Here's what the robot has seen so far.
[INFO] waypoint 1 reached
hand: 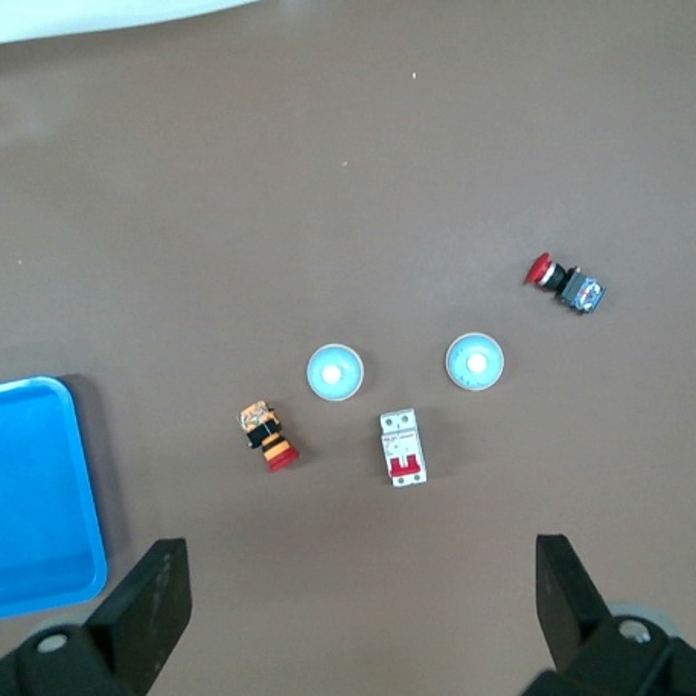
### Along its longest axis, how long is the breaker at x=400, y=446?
78 mm

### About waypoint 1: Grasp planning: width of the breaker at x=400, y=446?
40 mm

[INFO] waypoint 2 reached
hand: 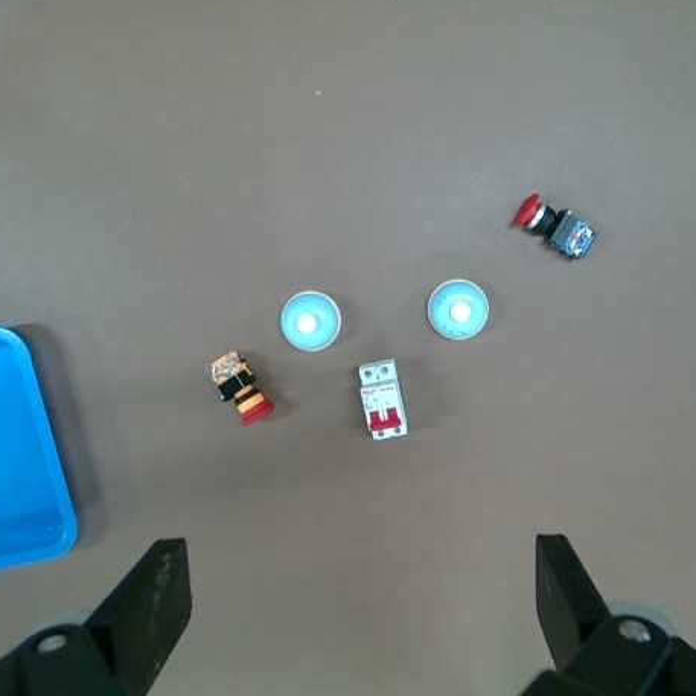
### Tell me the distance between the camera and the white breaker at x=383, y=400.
586 mm

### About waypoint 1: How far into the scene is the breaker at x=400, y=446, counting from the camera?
613 mm

